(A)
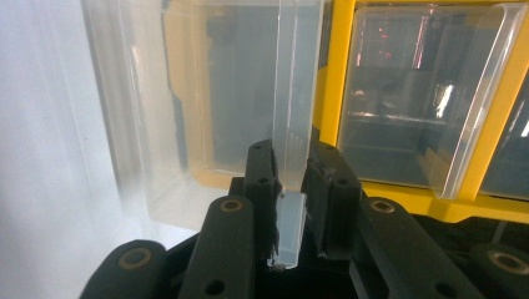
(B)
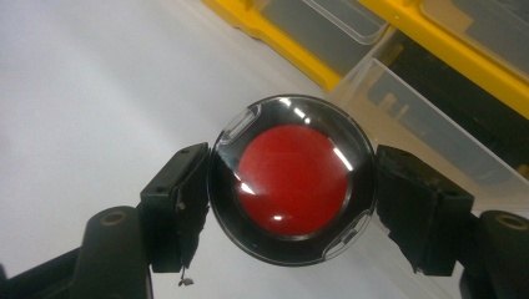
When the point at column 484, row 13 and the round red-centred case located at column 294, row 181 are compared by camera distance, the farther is the point at column 484, row 13.
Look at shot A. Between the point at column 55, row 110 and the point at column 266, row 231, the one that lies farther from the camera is the point at column 55, row 110.
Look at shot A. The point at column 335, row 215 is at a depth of 7.6 centimetres.
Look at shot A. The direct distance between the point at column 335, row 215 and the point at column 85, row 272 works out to 14.1 centimetres.
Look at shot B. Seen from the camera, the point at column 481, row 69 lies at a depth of 12.7 centimetres.
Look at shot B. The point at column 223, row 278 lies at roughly 21.8 centimetres from the camera.
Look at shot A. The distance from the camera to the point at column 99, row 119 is 14.0 centimetres.
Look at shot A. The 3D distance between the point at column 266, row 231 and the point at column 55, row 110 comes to 10.6 centimetres.
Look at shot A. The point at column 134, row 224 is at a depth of 17.7 centimetres.
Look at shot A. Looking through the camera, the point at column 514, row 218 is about 17.3 centimetres away.
